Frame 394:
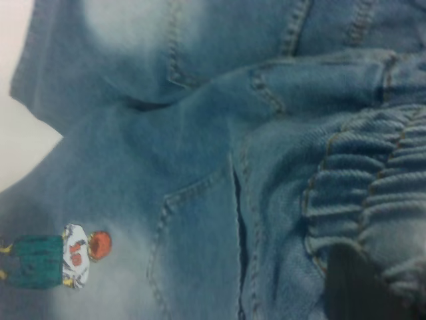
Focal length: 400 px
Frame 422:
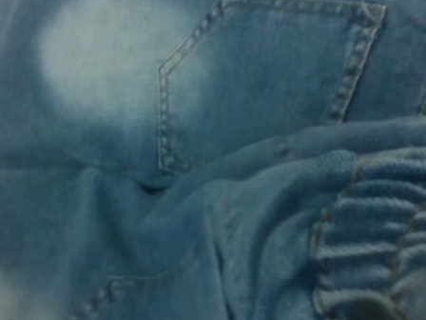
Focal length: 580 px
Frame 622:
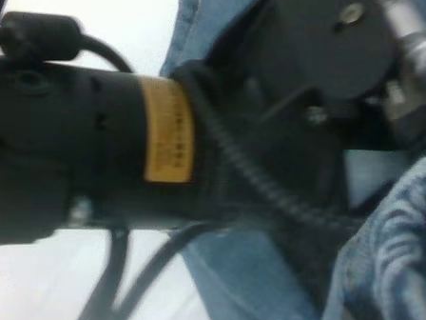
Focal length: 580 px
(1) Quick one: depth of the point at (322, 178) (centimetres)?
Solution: approximately 23.2 centimeters
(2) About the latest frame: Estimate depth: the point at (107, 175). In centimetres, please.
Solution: approximately 21.5 centimeters
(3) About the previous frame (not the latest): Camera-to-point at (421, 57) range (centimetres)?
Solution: approximately 31.4 centimeters
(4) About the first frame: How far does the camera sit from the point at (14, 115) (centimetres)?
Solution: approximately 52.4 centimeters
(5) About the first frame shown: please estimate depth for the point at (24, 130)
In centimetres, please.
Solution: approximately 51.2 centimeters
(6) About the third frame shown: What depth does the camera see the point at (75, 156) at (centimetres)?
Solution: approximately 20.7 centimeters
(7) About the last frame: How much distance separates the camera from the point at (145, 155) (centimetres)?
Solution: approximately 22.1 centimeters
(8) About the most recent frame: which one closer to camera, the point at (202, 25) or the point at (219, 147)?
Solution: the point at (219, 147)
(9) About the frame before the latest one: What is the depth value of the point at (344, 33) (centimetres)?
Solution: approximately 33.3 centimeters
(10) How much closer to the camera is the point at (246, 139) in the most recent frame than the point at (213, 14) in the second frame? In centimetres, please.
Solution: 15.7 centimeters
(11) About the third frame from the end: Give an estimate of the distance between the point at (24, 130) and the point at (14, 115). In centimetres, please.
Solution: approximately 3.0 centimeters
